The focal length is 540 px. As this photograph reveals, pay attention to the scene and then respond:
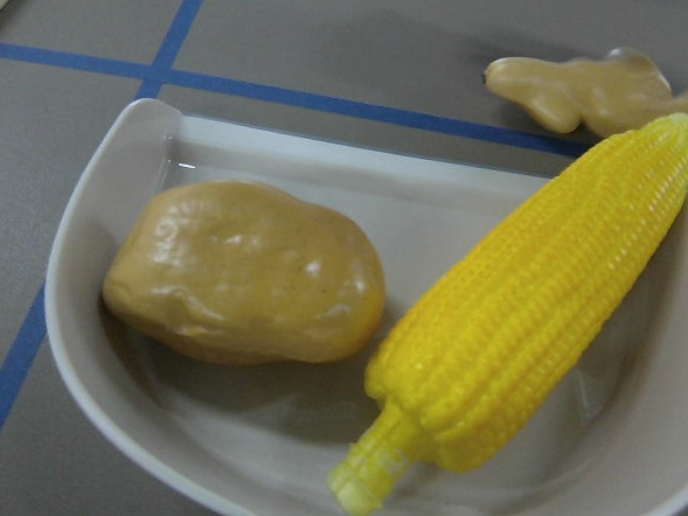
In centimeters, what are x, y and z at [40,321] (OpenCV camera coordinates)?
(-11.7, 2.5, 21.1)

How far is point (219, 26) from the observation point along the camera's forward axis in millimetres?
292

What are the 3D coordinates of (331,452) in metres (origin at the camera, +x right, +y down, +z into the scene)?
(-0.004, 0.068, 0.189)

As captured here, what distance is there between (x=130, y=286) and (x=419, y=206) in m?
0.125

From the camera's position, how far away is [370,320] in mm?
178

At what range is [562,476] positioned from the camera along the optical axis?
18.7 centimetres

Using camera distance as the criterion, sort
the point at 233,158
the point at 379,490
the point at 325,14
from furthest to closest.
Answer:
the point at 325,14 → the point at 233,158 → the point at 379,490

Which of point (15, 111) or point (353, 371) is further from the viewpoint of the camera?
point (15, 111)

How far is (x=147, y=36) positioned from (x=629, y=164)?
0.787ft

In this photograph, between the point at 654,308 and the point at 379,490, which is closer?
the point at 379,490

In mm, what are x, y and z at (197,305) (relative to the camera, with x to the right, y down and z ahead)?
(-44, 14, 166)

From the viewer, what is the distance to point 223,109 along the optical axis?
26.5 centimetres

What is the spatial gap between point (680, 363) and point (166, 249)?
0.173 m

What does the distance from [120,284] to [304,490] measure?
9.0 cm

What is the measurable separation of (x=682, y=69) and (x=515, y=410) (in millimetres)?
239

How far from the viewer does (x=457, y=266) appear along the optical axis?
7.32 inches

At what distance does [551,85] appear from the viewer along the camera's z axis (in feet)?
0.828

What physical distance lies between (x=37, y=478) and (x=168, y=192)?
0.107 m

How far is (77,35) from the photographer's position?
284 mm

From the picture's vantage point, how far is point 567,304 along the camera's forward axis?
173mm

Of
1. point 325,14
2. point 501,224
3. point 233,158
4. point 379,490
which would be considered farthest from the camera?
point 325,14

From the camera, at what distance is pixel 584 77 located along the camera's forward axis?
0.827 ft

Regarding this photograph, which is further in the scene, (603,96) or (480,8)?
(480,8)
